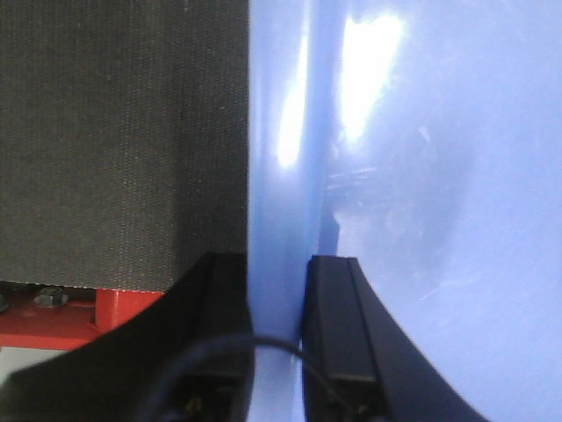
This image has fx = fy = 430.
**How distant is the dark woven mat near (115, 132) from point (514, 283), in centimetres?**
18.0 centimetres

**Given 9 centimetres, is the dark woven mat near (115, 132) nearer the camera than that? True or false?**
false

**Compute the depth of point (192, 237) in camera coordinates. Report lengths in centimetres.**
21.8 centimetres

